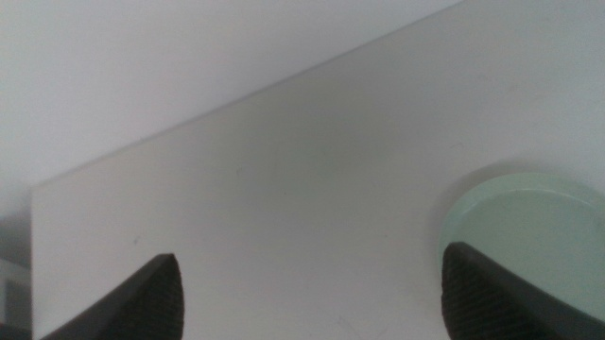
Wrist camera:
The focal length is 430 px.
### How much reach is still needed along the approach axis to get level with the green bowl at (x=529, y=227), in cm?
Approximately 28.6 cm

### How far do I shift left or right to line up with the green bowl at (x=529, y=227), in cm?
22.7 cm to the right

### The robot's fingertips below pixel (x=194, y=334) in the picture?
No

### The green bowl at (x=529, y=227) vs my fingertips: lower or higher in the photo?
Higher

